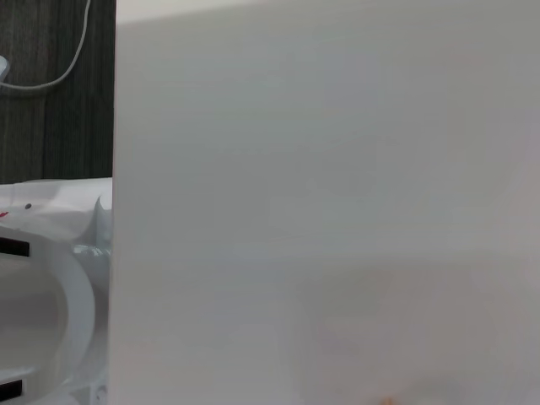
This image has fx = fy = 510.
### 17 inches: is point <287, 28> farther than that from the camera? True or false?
False

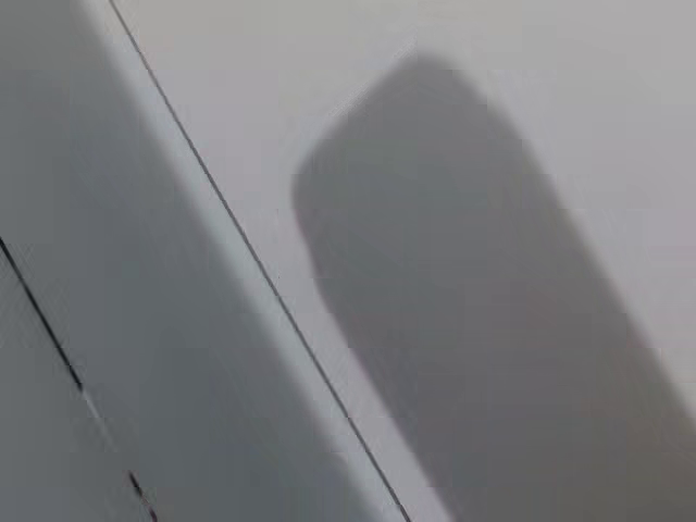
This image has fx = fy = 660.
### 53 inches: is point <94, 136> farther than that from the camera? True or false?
False

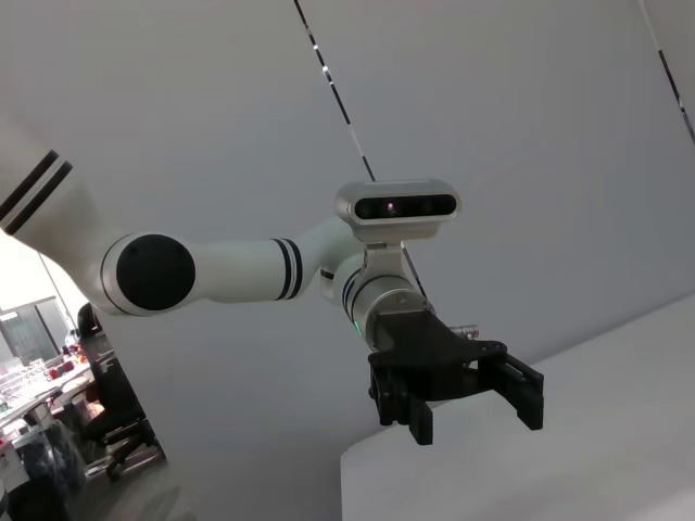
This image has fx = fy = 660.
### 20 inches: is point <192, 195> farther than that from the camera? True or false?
True

